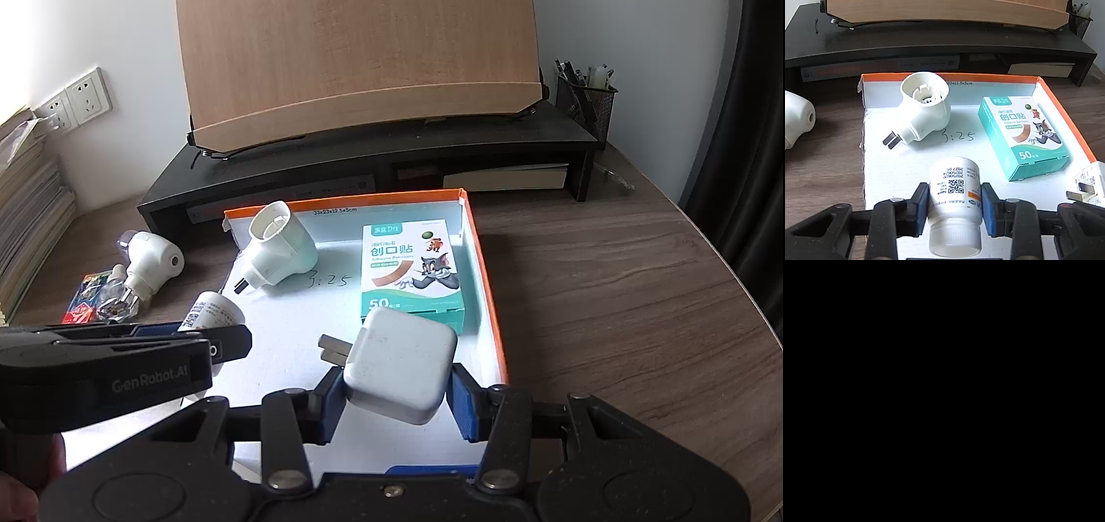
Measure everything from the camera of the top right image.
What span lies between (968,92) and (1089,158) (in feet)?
0.528

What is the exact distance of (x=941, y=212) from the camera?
0.415ft

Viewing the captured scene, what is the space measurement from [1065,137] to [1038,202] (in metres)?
0.086

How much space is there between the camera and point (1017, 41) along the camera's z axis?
0.319 meters

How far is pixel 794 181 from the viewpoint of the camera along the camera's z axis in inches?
8.27

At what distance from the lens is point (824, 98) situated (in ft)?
0.967

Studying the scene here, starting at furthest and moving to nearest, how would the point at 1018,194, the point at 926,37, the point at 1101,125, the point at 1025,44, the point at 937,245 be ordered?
1. the point at 1101,125
2. the point at 1025,44
3. the point at 926,37
4. the point at 1018,194
5. the point at 937,245

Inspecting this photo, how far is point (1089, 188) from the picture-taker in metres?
0.143

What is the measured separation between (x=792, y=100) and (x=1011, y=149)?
22.5 cm

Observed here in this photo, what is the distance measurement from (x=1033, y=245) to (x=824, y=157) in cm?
22.7

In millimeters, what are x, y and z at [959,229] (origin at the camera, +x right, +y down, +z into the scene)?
(7, 51, 121)

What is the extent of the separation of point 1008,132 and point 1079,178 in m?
0.106

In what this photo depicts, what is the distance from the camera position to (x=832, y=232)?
2.89 inches

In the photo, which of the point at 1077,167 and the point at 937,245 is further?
the point at 1077,167

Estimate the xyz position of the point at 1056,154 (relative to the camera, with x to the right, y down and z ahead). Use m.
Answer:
(0.115, 0.025, 0.240)

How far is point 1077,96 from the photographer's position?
0.387 metres

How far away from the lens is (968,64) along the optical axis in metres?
0.395

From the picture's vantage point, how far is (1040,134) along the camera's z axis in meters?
0.255

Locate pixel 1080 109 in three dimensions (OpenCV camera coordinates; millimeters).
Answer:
(221, -34, 363)

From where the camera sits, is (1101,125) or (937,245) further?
(1101,125)

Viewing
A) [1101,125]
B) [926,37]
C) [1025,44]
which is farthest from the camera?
[1101,125]

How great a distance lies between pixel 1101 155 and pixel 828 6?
40.5 cm

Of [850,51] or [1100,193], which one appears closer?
[1100,193]
